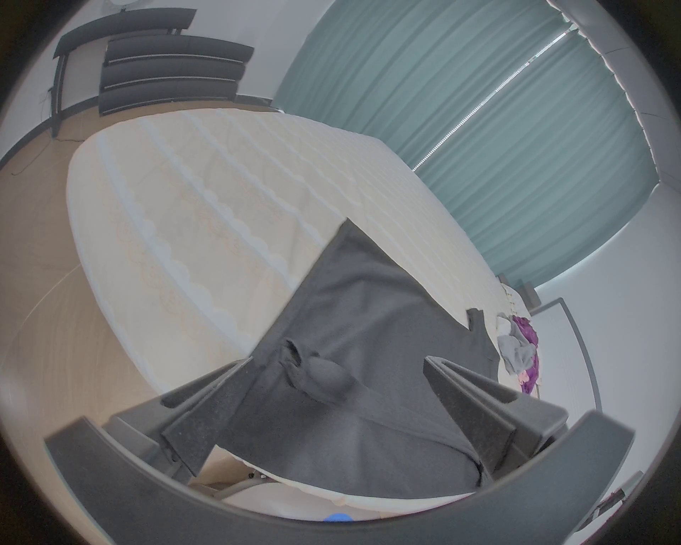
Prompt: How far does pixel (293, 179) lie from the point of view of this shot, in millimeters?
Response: 281mm

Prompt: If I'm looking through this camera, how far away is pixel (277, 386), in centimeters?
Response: 12.9cm

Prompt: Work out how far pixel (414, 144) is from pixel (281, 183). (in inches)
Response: 59.6in

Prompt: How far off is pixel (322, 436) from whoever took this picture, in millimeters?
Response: 123mm

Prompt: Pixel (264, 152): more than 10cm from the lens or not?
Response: yes

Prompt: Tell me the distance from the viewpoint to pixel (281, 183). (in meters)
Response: 0.256m

